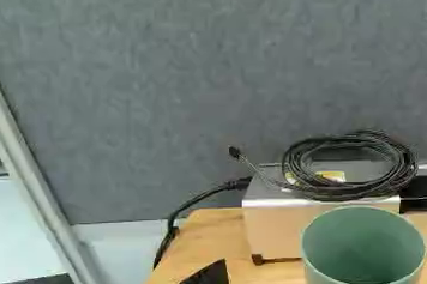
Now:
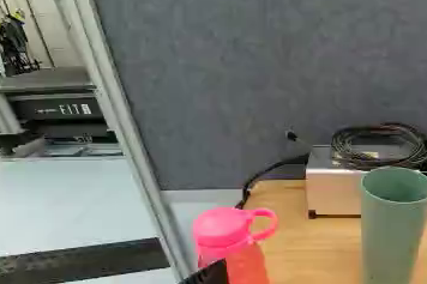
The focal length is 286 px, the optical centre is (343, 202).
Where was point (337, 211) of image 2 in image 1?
[293, 254]
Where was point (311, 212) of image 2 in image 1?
[255, 257]
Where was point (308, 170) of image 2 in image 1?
[246, 203]
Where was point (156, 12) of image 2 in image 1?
out of view
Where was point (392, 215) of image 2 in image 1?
out of view
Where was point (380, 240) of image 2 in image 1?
out of view
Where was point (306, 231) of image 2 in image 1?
out of view
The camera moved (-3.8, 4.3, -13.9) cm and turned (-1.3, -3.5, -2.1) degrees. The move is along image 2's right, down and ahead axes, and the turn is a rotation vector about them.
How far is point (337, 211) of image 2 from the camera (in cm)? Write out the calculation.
In image 1: (293, 254)
Lens distortion: small
Without the rotation = (293, 254) rotated by (1.3, 3.5, 2.1) degrees = (309, 245)
Disparity in y = 245 - 211 = 34 px
Pixels from centre = 245 - 202 = 43 px
Depth = (focal length × move down - pixels from centre × move ahead) / disparity = (286 × 4.3 - 43 × (-13.9)) / 34 = (1229.8 - (-597.7)) / 34 = 1827.5 / 34 = 53.8 cm
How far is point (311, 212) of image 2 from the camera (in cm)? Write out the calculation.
In image 1: (255, 257)
Lens distortion: small
Without the rotation = (255, 257) rotated by (1.3, 3.5, 2.1) degrees = (272, 247)
Disparity in x = 272 - 311 = -39 px
Pixels from centre = 272 - 343 = -71 px
Depth = (focal length × move right - pixels from centre × move ahead) / disparity = (286 × (-3.8) - (-71) × (-13.9)) / (-39) = (-1086.8 - 986.9) / (-39) = -2073.7 / (-39) = 53.2 cm
